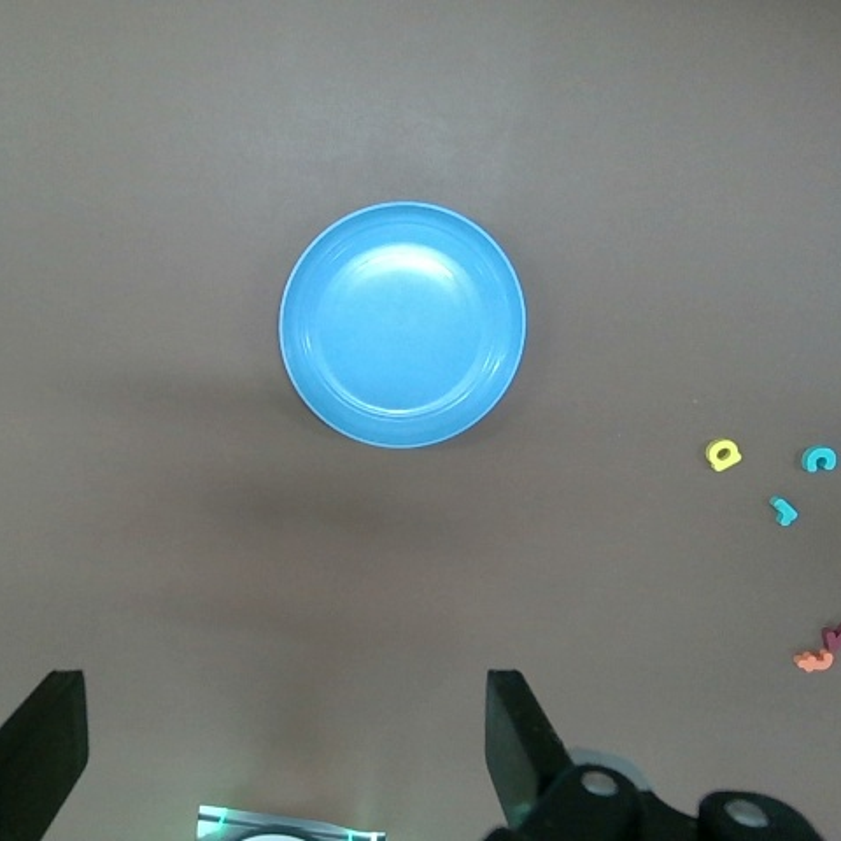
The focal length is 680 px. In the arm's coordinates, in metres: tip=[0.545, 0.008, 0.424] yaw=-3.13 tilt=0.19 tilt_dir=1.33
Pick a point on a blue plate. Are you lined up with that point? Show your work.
Blue plate: at (402, 314)
Spot straight below the gripper: (343, 364)
Error right in the picture ≈ 0.049 m
Error up in the picture ≈ 0.041 m
Picture right, in the arm's axes = (cos(yaw), sin(yaw)) = (cos(-3.13), sin(-3.13)) = (-1.000, -0.012)
Picture up, in the arm's axes = (-sin(yaw), cos(yaw)) = (0.012, -1.000)
Move = error right × picture right + error up × picture up = 0.049 × (-1.000, -0.012) + 0.041 × (0.012, -1.000) = (-0.049, -0.042) m
Goal = tip + move = (0.545, 0.008) + (-0.049, -0.042) = (0.496, -0.034) m
Distance to move = √((-0.049)² + (-0.042)²) = 0.065 m
Lined up (within 0.02 m)? 0.065 ≥ 0.02, so no
